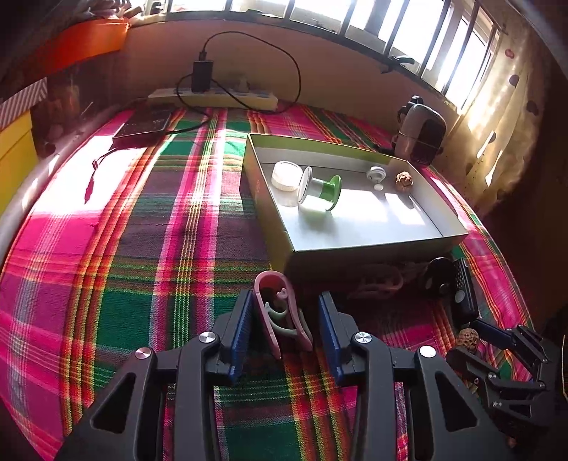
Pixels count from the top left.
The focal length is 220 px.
* **camera depth of point (259, 141):** 21 centimetres
* **point (270, 398) to point (136, 217) straight line:** 16 centimetres
* **point (223, 112) distance to camera:** 32 centimetres
* **point (262, 403) depth value:** 9 centimetres
* **depth to point (336, 178):** 18 centimetres
